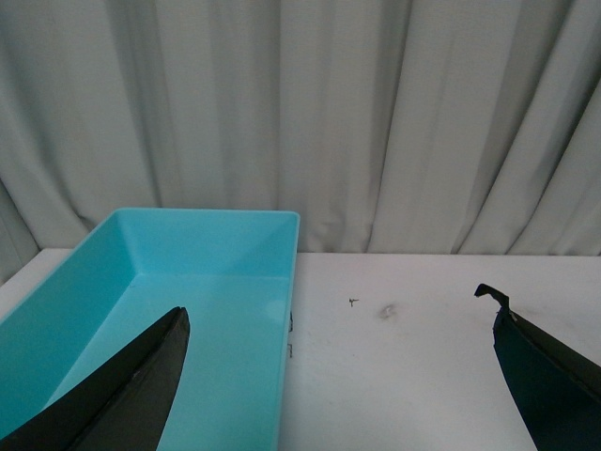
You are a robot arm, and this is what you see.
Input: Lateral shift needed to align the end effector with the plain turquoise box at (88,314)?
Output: Left by 9.8 in
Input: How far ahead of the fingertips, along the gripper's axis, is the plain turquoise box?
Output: About 9.5 in
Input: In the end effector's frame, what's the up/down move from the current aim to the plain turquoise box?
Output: Down by 8.8 in
